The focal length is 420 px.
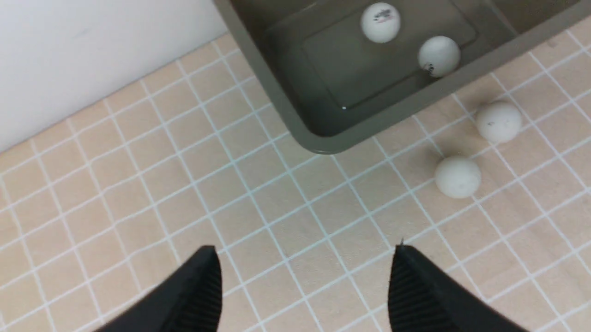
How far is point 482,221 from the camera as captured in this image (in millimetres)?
398

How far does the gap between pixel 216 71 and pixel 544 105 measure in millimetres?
350

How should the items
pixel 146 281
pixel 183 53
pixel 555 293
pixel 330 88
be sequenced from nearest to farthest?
pixel 555 293 → pixel 146 281 → pixel 330 88 → pixel 183 53

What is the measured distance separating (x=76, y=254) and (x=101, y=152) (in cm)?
11.2

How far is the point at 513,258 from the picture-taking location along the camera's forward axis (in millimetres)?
385

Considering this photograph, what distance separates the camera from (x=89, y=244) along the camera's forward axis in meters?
0.437

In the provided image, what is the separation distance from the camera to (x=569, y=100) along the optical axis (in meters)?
0.423

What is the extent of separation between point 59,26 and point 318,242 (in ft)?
1.031

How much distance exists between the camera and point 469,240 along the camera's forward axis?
0.394 meters

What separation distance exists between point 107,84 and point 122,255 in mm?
194

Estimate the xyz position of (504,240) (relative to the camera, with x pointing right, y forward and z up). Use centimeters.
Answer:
(19.3, 39.1, -6.5)

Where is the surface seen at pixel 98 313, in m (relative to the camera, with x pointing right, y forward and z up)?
(-0.197, 0.416, -0.142)

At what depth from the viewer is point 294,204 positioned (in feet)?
1.391

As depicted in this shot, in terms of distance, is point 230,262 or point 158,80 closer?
point 230,262

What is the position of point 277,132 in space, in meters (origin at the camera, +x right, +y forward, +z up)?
(-0.021, 0.448, 0.042)

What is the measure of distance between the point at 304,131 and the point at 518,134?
0.740 feet

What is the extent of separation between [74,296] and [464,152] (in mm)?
419

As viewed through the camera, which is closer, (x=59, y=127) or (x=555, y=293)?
(x=555, y=293)

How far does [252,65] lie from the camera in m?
0.371

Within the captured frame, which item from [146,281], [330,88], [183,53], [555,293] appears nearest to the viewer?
[555,293]

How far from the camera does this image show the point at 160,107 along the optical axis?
47.3cm

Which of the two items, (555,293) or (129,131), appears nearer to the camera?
(555,293)

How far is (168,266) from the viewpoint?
421mm
